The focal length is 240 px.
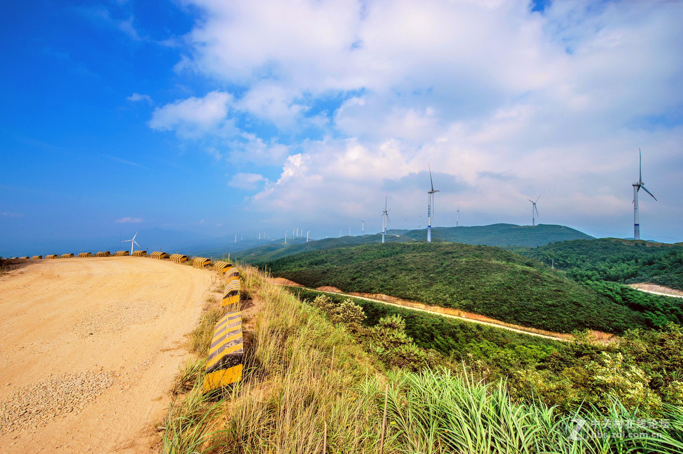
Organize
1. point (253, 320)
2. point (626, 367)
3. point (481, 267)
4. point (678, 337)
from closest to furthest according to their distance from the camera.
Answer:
point (253, 320)
point (626, 367)
point (678, 337)
point (481, 267)

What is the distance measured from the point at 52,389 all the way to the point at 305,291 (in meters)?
39.4

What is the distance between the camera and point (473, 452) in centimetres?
290

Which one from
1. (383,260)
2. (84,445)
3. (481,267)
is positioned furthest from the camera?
(383,260)

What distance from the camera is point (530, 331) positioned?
29000 mm

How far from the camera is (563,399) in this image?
793 centimetres

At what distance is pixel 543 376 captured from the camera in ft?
38.3

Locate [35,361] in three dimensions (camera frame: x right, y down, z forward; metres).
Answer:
(-6.35, 2.79, 4.98)

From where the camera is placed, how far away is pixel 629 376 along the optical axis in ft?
23.5

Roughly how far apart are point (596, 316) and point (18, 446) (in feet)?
145

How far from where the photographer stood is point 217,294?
1117cm

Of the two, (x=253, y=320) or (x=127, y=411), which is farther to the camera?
(x=253, y=320)

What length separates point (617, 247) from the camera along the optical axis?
206 feet

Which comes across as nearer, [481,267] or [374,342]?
[374,342]

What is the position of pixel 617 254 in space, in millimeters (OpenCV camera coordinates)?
(66794, 6535, 58031)

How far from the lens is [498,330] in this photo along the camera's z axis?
27.4 meters

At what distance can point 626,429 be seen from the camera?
296 cm

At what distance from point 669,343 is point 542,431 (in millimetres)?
16227

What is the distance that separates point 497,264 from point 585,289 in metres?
12.4

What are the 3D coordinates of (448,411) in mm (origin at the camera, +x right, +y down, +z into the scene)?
(1634, 2813, 3656)

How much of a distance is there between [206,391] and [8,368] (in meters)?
4.27

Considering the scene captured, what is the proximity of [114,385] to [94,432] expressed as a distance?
1.29 metres

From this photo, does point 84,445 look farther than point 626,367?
No
